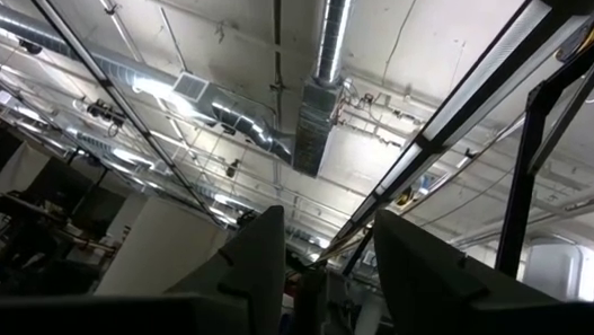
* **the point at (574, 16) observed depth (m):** 1.1
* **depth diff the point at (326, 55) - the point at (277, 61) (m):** -0.6
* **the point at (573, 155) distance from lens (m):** 2.6
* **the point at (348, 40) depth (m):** 2.5
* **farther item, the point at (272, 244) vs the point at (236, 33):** point at (236, 33)
